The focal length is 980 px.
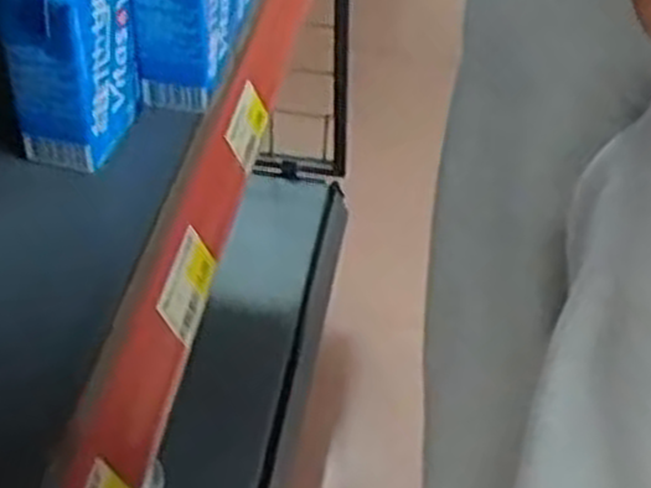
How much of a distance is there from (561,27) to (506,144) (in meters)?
0.043

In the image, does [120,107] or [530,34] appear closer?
[530,34]

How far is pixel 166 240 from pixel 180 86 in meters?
0.102

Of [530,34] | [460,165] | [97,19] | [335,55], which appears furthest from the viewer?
[335,55]

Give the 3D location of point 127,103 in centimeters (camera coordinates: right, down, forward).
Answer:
(-11.1, -7.9, 54.9)

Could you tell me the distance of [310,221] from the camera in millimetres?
906

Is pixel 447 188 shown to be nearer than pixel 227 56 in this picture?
Yes

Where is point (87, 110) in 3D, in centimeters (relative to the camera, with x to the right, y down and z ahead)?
(-12.4, -7.0, 51.2)

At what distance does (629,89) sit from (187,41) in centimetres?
32.3

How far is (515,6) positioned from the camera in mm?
302

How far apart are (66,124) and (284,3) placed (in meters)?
0.242

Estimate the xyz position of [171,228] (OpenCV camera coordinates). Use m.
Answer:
(-0.080, -0.009, 0.516)

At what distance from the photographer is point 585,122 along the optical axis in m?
0.288

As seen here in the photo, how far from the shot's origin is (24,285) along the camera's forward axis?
1.805 ft

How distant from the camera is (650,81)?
267mm

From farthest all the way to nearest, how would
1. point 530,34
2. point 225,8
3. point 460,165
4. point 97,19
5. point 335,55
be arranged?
1. point 335,55
2. point 225,8
3. point 97,19
4. point 460,165
5. point 530,34

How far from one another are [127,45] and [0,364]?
18.9cm

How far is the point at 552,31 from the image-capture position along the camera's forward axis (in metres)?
0.293

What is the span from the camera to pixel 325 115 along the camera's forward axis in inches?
34.68

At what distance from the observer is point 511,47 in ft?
1.004

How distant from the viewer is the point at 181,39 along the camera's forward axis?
1.776 feet

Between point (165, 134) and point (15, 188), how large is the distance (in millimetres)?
100

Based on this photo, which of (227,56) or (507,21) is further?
(227,56)
